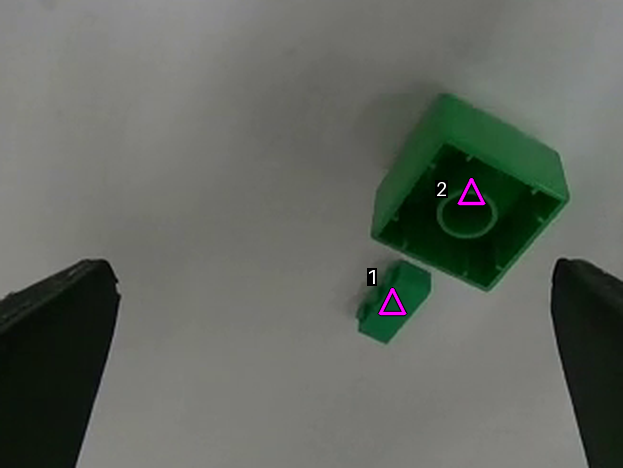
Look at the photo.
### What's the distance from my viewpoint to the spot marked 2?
159 millimeters

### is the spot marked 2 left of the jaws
no

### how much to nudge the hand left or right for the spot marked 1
15 millimeters to the right

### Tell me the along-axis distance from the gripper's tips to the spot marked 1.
22 millimeters

